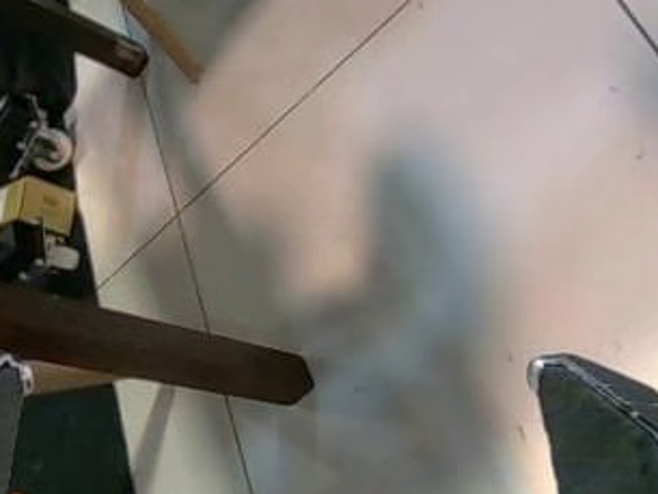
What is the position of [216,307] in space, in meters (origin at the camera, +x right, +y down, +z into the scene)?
(-0.143, 0.074, 1.104)

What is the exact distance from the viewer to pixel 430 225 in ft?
2.959

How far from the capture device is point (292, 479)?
3.097 ft

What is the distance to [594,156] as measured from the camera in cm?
81.0

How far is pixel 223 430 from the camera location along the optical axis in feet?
3.391

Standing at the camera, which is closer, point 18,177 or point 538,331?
point 538,331

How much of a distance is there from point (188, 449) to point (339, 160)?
0.395 m

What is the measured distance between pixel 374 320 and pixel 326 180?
186mm

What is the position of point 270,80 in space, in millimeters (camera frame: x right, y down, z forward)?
(-77, -214, 1135)

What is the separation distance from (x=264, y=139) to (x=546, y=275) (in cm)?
44.1

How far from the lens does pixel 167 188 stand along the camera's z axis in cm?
123.9

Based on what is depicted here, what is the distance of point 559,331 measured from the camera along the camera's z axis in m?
0.790

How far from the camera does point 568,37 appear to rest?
2.797ft

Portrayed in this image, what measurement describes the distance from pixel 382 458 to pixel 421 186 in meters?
0.276

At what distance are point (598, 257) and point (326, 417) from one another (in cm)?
32.1

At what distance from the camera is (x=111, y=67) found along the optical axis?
1.333m

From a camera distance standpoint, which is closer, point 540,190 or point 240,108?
point 540,190

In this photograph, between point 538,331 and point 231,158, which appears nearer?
point 538,331

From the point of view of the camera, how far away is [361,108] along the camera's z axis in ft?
3.309

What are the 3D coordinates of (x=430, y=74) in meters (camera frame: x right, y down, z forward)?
(0.102, -0.181, 0.949)

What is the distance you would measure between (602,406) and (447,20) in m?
0.892
